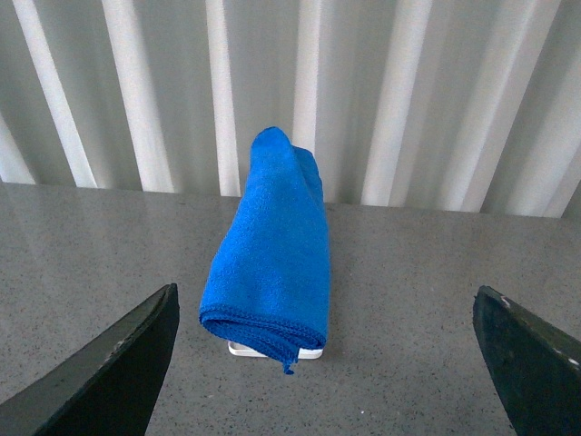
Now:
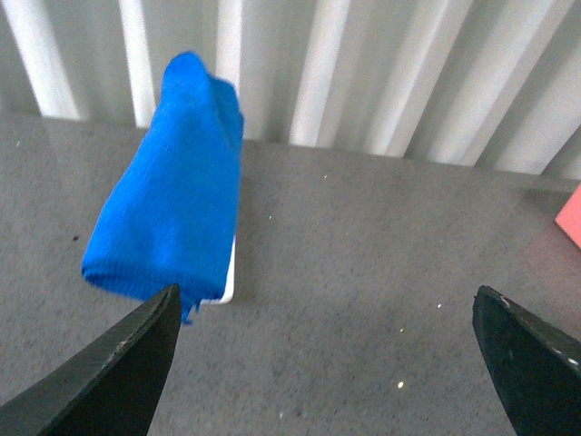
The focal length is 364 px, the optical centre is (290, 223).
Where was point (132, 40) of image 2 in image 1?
[222, 122]
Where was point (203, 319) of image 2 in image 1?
[295, 374]
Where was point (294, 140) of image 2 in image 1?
[367, 200]
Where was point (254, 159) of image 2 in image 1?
[330, 220]
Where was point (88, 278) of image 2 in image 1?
[206, 323]
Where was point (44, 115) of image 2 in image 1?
[145, 191]
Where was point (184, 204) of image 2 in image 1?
[284, 257]
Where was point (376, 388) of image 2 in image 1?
out of view
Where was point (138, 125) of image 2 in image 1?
[222, 195]
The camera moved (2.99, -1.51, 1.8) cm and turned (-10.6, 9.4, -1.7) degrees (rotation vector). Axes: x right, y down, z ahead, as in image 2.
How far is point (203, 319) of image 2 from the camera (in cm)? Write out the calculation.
In image 1: (295, 374)
Lens distortion: small
With the camera's turn undone = (295, 374) rotated by (10.6, -9.4, 1.7) degrees = (233, 300)
Parallax in x = 233 - 203 = 30 px
Pixels from centre = 233 - 290 = -57 px
Depth = (focal length × move right - pixels from centre × move ahead) / parallax = (364 × 2.99 - (-57) × 1.8) / 30 = (1088.36 - (-102.6)) / 30 = 1190.96 / 30 = 39.7 cm
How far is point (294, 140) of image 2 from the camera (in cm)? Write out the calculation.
In image 1: (367, 200)
Lens distortion: small
With the camera's turn undone = (367, 200) rotated by (10.6, -9.4, 1.7) degrees = (309, 133)
Parallax in x = 309 - 294 = 15 px
Pixels from centre = 309 - 290 = 19 px
Depth = (focal length × move right - pixels from centre × move ahead) / parallax = (364 × 2.99 - 19 × 1.8) / 15 = (1088.36 - 34.2) / 15 = 1054.16 / 15 = 70.3 cm
